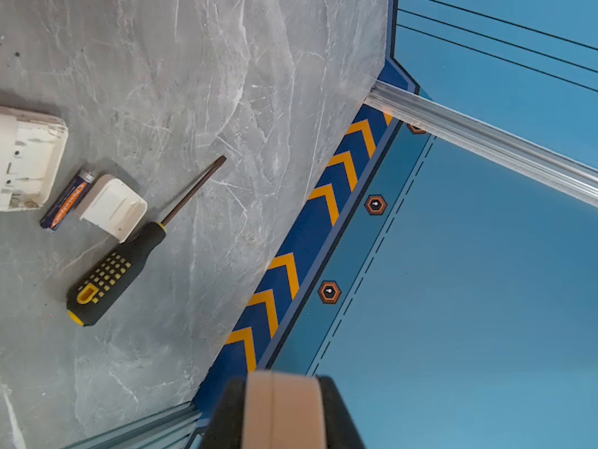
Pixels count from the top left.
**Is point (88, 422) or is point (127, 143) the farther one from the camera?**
point (88, 422)

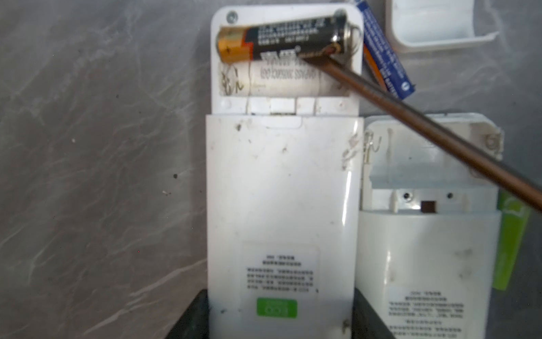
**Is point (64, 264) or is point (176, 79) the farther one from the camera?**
point (64, 264)

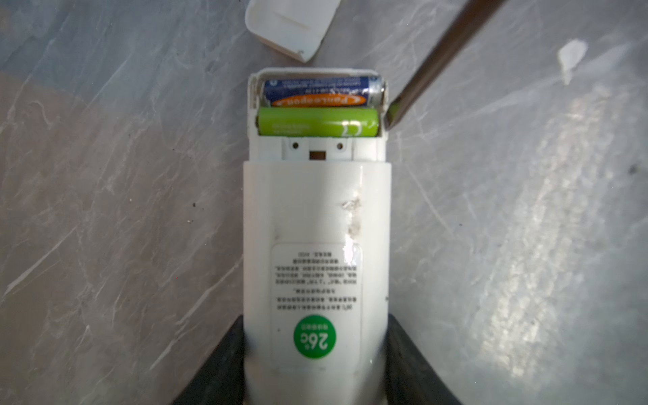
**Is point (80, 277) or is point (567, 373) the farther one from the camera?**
point (80, 277)

